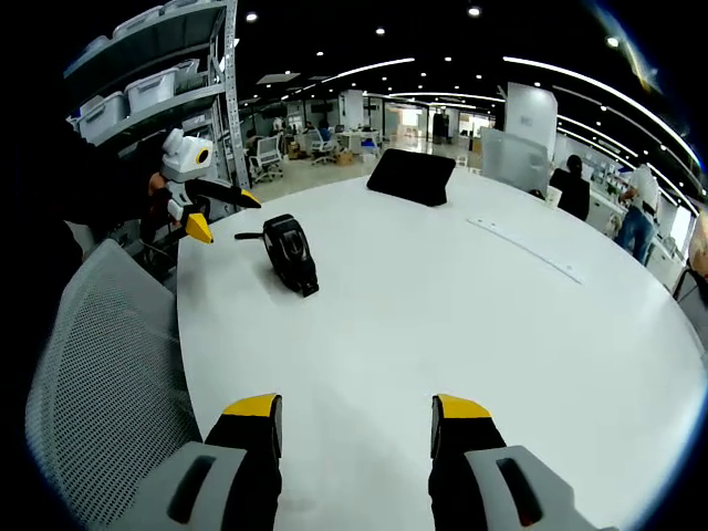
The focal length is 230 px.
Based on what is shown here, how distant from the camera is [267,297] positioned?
0.296 m

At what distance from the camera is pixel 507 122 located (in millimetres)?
2654

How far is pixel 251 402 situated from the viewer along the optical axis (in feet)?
0.285

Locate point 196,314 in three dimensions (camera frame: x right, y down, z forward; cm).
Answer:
(-22.6, 4.8, 27.4)

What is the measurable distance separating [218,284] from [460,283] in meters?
0.358

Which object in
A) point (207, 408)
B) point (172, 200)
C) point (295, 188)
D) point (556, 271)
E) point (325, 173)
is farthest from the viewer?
point (325, 173)

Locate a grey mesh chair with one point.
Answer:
(90, 377)

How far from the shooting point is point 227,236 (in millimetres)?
464

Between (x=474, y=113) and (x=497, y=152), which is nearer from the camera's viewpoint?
(x=497, y=152)

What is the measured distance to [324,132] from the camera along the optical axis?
427.1cm

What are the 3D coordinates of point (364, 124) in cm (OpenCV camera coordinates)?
(20.8, -389.7, 489.1)

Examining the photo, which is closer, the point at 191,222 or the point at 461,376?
the point at 461,376

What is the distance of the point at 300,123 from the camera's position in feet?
15.153

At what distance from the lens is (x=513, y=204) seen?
539mm

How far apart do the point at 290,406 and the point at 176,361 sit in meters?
0.193

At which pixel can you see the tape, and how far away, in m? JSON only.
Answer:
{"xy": [290, 252], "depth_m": 0.287}

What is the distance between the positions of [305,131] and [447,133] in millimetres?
3327

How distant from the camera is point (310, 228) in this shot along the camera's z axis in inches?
17.47

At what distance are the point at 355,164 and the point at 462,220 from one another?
13.749 ft
